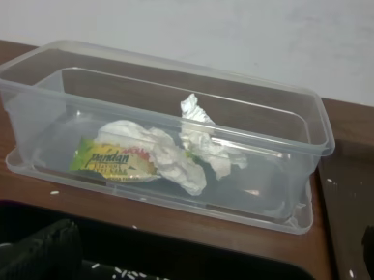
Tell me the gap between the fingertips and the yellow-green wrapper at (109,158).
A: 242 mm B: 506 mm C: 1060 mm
A: 242 mm
